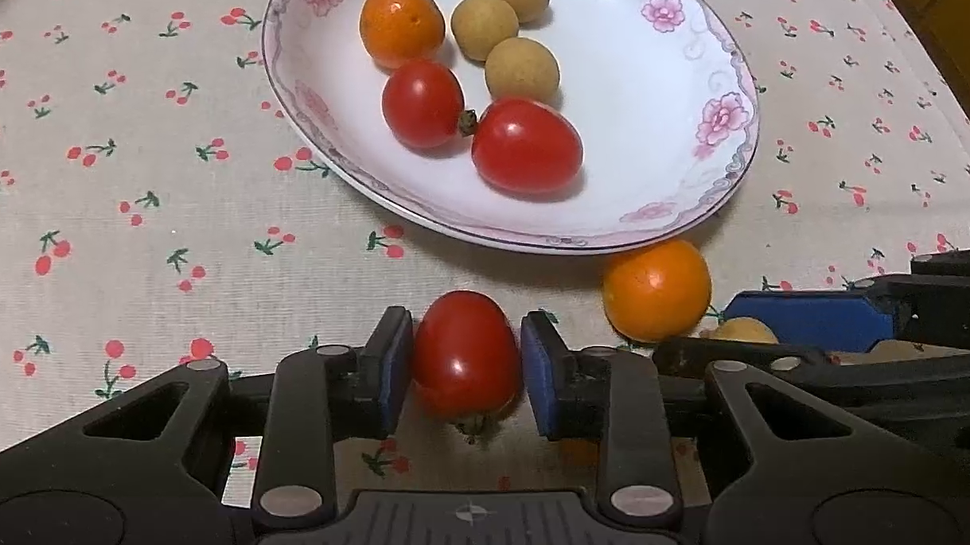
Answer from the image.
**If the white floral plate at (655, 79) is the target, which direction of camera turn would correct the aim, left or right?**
Right

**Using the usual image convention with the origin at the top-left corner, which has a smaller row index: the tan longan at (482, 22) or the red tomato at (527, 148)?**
The tan longan

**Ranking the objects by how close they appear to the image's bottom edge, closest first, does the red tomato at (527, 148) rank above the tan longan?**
Yes

